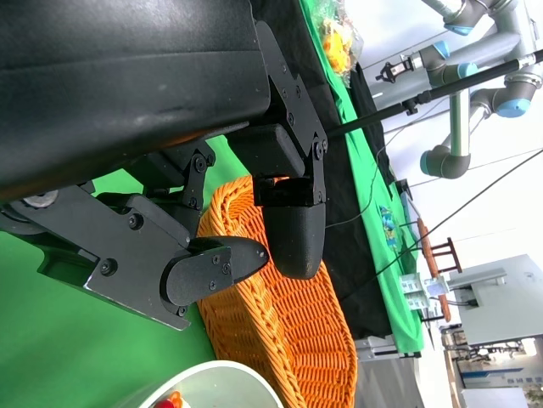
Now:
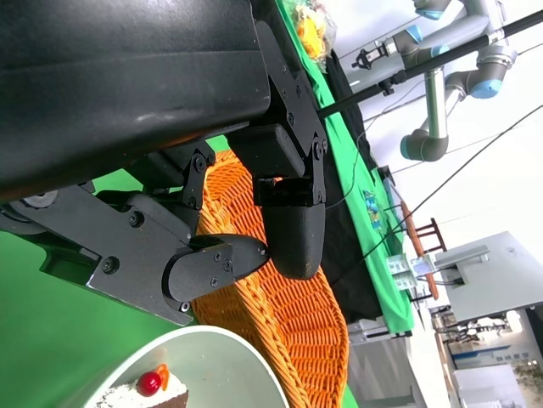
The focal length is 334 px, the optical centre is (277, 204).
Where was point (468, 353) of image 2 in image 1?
[478, 372]
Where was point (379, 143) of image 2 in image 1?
[399, 156]
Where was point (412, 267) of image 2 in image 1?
[426, 287]
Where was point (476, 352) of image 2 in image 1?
[486, 372]
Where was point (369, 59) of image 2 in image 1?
[394, 73]
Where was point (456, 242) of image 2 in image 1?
[472, 261]
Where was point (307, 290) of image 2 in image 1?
[319, 312]
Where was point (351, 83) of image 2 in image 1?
[374, 95]
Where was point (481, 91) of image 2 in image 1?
[507, 110]
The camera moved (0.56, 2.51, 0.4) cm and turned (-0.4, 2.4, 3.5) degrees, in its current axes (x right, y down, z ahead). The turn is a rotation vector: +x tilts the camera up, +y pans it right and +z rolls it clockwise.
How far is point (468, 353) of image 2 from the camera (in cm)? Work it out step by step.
Match in image 1: (478, 372)
Lens distortion: small
Without the rotation = (478, 372) rotated by (0.4, -2.4, -3.5) degrees = (468, 353)
Parallax in x = 468 - 468 = 0 px, too small to triangulate
Depth by eye: about 478.2 cm
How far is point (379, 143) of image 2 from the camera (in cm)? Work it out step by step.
Match in image 1: (399, 156)
Lens distortion: small
Without the rotation = (399, 156) rotated by (0.4, -2.4, -3.5) degrees = (380, 147)
Parallax in y = 147 - 143 = 4 px, too small to triangulate
Depth by eye: about 189.6 cm
